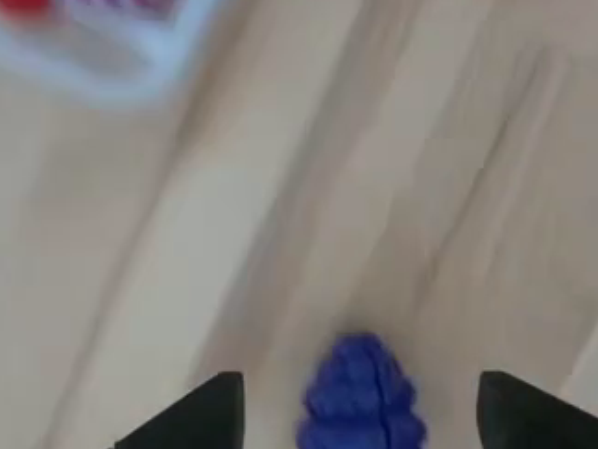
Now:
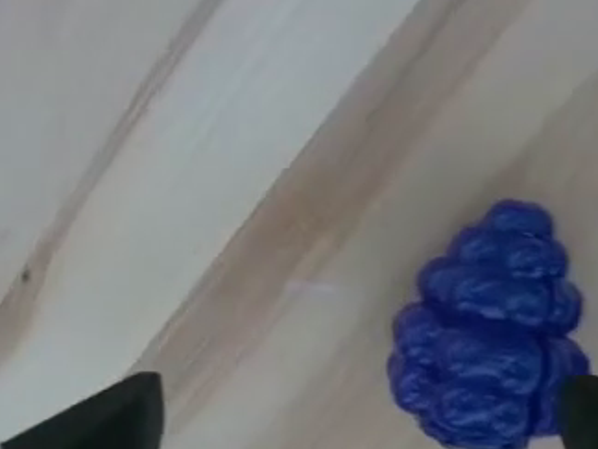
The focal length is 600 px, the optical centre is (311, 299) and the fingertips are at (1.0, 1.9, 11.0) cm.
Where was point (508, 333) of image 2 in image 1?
[362, 424]
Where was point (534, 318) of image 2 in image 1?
[374, 410]
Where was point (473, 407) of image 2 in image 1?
out of view
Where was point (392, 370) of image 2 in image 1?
out of view
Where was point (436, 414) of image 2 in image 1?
out of view
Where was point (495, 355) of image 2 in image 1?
[357, 440]
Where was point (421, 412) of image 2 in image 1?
out of view
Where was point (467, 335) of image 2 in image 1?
[338, 431]
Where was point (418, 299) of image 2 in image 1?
[307, 414]
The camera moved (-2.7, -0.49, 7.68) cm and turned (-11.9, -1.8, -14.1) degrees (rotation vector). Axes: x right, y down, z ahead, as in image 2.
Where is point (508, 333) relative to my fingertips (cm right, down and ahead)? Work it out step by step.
Same point in image 1: (362, 424)
Lens distortion: small
Without the rotation = (362, 424) rotated by (11.9, 1.8, 14.1) degrees = (363, 310)
Parallax in x = 363 − 508 = -145 px
Pixels from centre = 363 − 311 = 52 px
Depth = (focal length × move right − pixels from centre × move ahead) / parallax = (600 × (-2.7) − 52 × 7.68) / (-145) = (-1620 − 399.36) / (-145) = -2019.36 / (-145) = 13.9 cm
Right of the camera = (x − centre x) × depth / focal length = (508 − 311) × 13.9 / 600 = 4.6 cm
Down from the camera = (y − centre y) × depth / focal length = (333 − 299) × 13.9 / 600 = 0.8 cm
Offset = (right, down, depth) − fingertips = (4.6, 0.8, 13.9) − (1.0, 1.9, 11.0) = (3.6, -1.1, 2.9) cm
Between the fingers? no
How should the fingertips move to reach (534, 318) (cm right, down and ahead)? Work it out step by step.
Same point in image 1: (374, 410)
Lens distortion: small
Without the rotation = (374, 410) rotated by (11.9, 1.8, 14.1) degrees = (378, 300)
Parallax in x = 378 − 534 = -156 px
Pixels from centre = 378 − 311 = 67 px
Depth = (focal length × move right − pixels from centre × move ahead) / parallax = (600 × (-2.7) − 67 × 7.68) / (-156) = (-1620 − 514.56) / (-156) = -2134.56 / (-156) = 13.7 cm
Right of the camera = (x − centre x) × depth / focal length = (534 − 311) × 13.7 / 600 = 5.1 cm
Down from the camera = (y − centre y) × depth / focal length = (318 − 299) × 13.7 / 600 = 0.4 cm
Offset = (right, down, depth) − fingertips = (5.1, 0.4, 13.7) − (1.0, 1.9, 11.0) = (4.1, -1.5, 2.7) cm
Between the fingers? no
